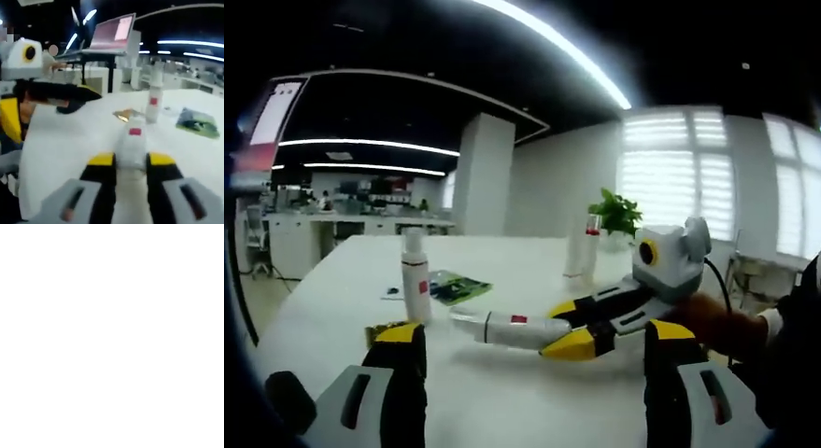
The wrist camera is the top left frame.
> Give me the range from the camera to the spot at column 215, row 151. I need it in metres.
The camera is 0.136 m from the spot at column 215, row 151.
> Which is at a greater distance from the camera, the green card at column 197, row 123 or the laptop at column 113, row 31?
My answer is the laptop.
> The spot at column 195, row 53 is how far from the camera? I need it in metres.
Somewhere near 3.488 m.
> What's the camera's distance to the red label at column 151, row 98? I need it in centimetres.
It's roughly 23.0 cm from the lens.
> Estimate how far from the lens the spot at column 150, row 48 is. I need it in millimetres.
It's about 4592 mm away.
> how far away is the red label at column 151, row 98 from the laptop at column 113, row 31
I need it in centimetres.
Looks like 55.1 cm.
